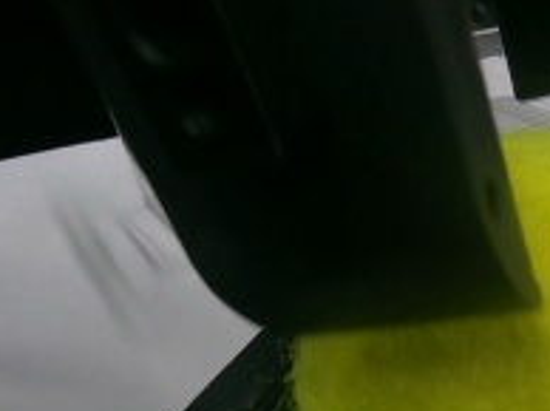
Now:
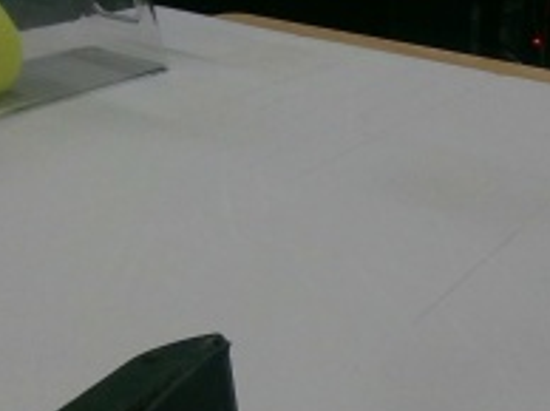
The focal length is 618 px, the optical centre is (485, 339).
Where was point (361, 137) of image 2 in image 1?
out of view
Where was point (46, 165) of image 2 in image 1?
hidden
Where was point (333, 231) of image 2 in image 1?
out of view
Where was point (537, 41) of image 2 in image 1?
out of view
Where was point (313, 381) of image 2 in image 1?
out of view
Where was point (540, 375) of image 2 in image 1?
out of view
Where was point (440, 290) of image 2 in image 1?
out of view
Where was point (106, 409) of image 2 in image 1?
on the gripper
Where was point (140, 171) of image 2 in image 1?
out of view
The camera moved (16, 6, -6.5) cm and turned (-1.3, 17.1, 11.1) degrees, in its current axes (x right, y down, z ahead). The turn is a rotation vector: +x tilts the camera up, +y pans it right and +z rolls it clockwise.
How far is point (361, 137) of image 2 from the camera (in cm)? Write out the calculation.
Same point in image 1: out of view, so can't triangulate
Depth ≈ 35.1 cm
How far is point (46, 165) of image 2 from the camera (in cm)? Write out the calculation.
Same point in image 1: hidden, so can't triangulate
Depth ≈ 31.0 cm
